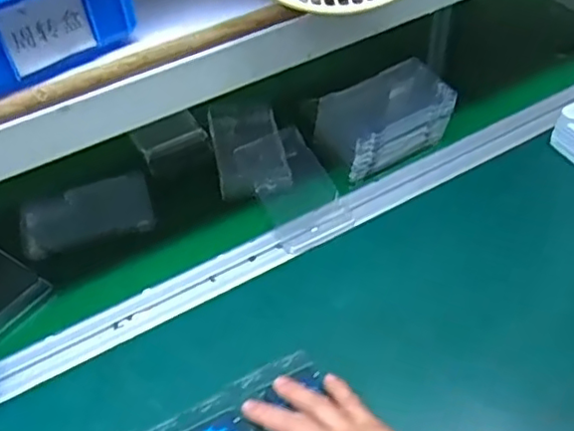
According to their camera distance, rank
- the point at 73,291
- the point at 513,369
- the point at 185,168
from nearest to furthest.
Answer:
the point at 513,369 → the point at 73,291 → the point at 185,168

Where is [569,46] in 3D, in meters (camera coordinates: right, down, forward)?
(0.344, -0.205, 0.775)

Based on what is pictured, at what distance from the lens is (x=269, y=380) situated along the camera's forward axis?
1.644 ft

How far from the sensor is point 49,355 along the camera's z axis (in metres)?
0.54

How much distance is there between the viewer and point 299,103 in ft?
2.39

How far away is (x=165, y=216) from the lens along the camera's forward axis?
2.087ft

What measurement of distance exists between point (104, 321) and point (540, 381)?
38.2 cm

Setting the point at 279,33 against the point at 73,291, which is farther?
the point at 73,291

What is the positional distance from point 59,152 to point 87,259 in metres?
0.18

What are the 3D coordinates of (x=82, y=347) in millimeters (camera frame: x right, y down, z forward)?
(-180, 116, 545)

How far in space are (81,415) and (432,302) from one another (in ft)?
1.02

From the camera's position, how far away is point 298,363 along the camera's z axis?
1.688 feet

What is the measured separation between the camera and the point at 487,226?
24.96 inches

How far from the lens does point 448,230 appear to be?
2.055 feet

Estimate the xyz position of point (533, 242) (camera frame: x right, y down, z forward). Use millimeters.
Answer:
(246, 27, 621)

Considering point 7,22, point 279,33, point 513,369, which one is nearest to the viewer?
point 7,22

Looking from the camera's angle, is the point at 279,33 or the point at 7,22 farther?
the point at 279,33

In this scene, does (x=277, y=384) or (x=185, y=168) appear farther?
(x=185, y=168)

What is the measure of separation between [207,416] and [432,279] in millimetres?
241

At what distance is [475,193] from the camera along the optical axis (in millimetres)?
660

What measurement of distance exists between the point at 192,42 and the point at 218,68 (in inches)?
1.88

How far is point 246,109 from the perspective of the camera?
0.72 m

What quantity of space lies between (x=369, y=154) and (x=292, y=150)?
8.2cm
